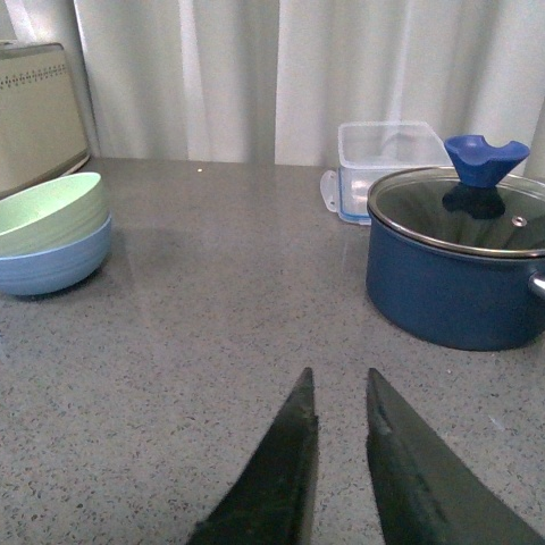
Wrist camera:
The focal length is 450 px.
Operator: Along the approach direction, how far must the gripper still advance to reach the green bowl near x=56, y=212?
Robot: 25.6 centimetres more.
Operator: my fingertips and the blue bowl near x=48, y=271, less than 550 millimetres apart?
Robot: yes
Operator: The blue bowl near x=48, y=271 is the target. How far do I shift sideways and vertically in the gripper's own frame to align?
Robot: Aligning the claw with the blue bowl near x=48, y=271 in the gripper frame takes 21.2 centimetres to the left and 11.3 centimetres down.
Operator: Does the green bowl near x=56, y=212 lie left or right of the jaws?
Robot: The answer is left.
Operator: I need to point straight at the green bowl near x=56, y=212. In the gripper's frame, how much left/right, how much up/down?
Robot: Move 19.5 centimetres to the left and 6.3 centimetres down.
